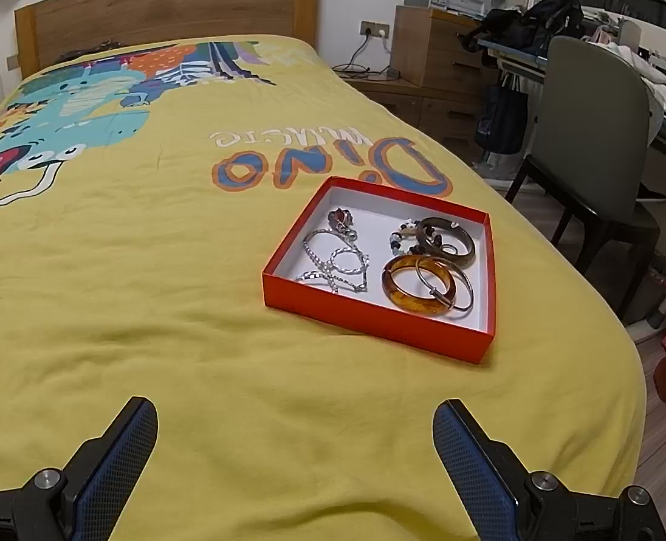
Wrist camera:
<question>distance from camera to the surface at <426, 30>, in cm?</question>
<answer>Approximately 151.6 cm</answer>
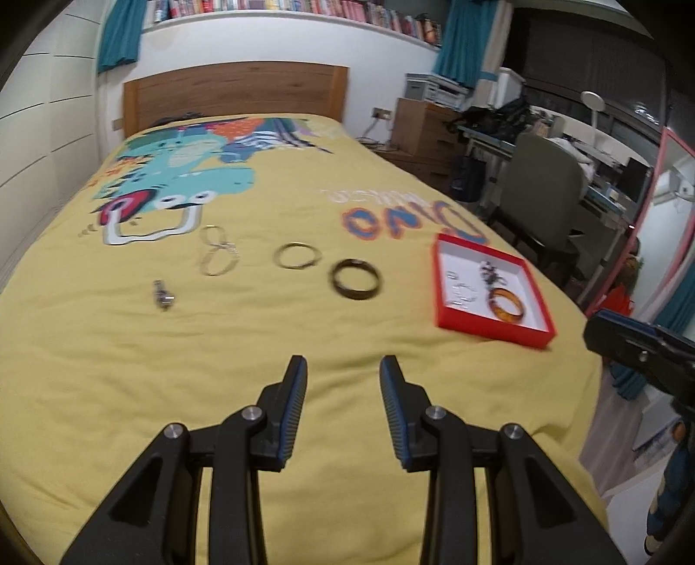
<question>distance from camera to the surface at <226, 85>, in cm?</question>
<answer>Approximately 120.7 cm</answer>
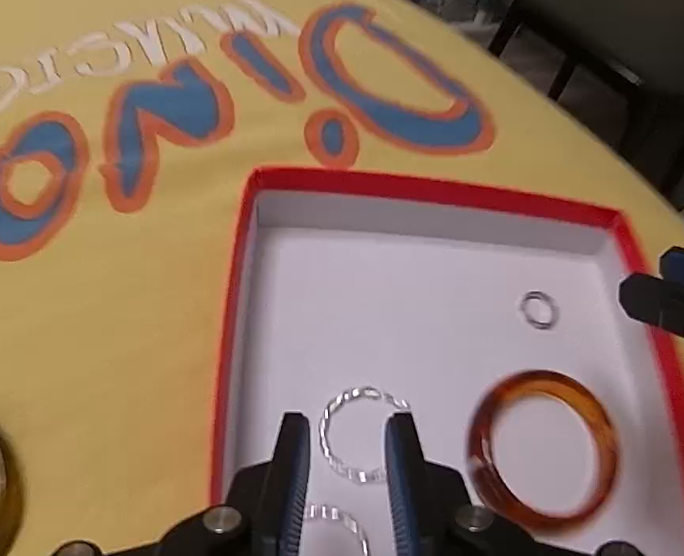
<question>distance from camera to the surface at <416, 196>, in cm?</question>
<answer>Approximately 23.7 cm</answer>
